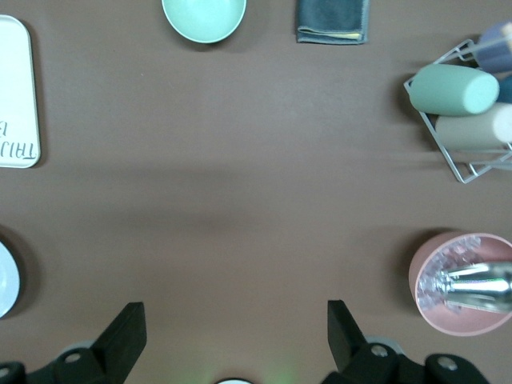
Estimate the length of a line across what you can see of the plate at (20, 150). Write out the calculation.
Actual span: about 26.0 cm
Edges: (19, 21), (19, 167)
Span in pixels = 167 - 21 = 146 px
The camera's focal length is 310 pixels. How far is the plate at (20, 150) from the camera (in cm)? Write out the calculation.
Depth = focal length * actual span / span in pixels = 310 * 26.0 / 146 = 55.2 cm
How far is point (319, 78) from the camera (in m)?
0.563
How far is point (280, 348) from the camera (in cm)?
67.4
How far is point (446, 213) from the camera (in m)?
0.611
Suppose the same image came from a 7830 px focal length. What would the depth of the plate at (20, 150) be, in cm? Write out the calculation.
Depth = focal length * actual span / span in pixels = 7830 * 26.0 / 146 = 1394.4 cm
